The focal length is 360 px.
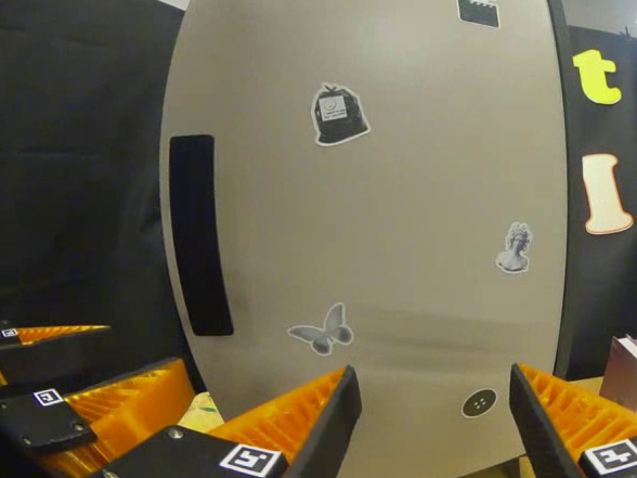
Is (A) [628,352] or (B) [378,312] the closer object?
(B) [378,312]

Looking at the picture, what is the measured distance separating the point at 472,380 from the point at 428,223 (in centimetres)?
17.0

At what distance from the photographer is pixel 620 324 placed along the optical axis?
2.432ft

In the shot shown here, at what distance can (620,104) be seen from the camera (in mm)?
752

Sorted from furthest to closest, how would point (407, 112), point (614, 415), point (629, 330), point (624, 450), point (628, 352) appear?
point (629, 330) > point (628, 352) > point (407, 112) > point (614, 415) > point (624, 450)

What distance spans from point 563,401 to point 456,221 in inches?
6.67

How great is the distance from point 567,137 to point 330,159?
20.6 centimetres

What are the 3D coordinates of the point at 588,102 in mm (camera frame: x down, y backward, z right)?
(-522, -800, 858)

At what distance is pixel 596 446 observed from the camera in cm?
5.9

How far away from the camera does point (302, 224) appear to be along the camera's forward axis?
0.732 ft

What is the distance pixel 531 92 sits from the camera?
0.722 ft

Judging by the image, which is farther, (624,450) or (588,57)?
(588,57)

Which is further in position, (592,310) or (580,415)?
(592,310)

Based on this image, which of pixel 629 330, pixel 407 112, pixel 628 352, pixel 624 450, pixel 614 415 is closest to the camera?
pixel 624 450

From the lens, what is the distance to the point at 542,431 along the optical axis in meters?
0.079

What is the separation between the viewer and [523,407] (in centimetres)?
10.4

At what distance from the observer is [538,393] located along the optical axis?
101mm

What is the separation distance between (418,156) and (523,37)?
0.164 meters

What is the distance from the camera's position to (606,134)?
77.6 centimetres

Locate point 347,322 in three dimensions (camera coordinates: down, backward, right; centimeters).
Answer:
(6.6, -23.9, 1.8)

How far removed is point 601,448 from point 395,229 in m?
0.194

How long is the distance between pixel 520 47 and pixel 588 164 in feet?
2.904

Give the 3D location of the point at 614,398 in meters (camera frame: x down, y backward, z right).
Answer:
(0.337, -0.372, 0.465)
